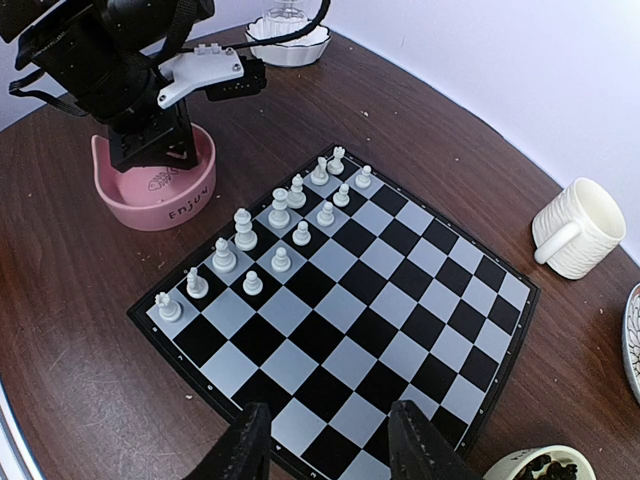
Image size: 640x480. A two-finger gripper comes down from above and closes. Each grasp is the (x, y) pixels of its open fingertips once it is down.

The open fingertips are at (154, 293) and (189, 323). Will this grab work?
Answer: Yes

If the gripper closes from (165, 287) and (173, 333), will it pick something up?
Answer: Yes

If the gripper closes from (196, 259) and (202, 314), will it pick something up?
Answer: Yes

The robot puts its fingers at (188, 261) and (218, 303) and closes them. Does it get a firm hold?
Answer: Yes

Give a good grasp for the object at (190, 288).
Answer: [[186, 271], [207, 301]]

